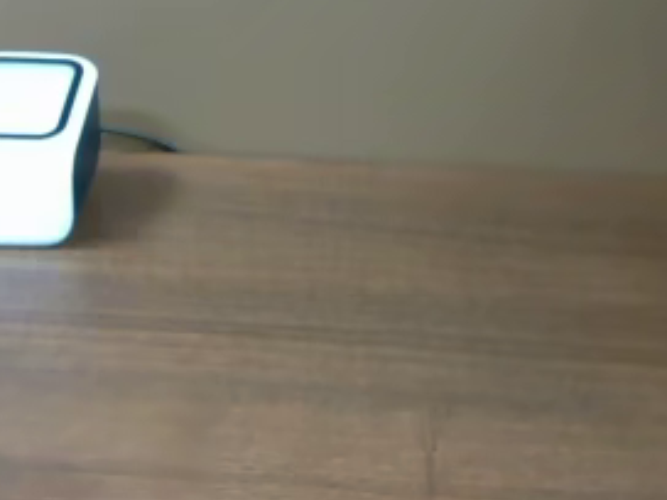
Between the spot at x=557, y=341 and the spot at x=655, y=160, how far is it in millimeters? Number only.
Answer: 276
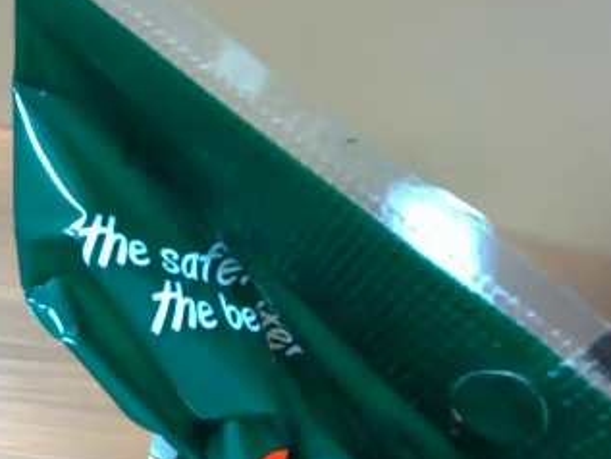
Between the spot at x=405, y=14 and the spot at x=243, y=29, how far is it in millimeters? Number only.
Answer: 137
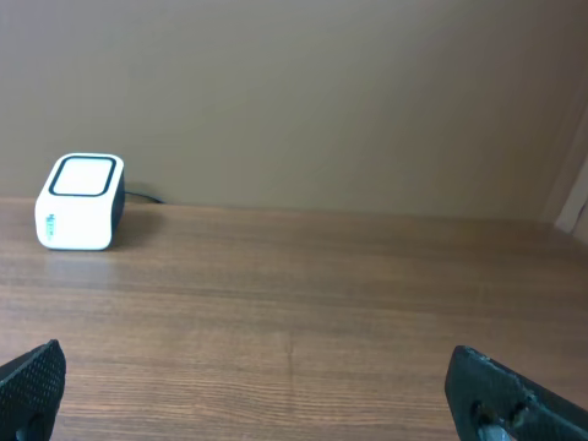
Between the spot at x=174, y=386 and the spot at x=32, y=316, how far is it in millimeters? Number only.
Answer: 165
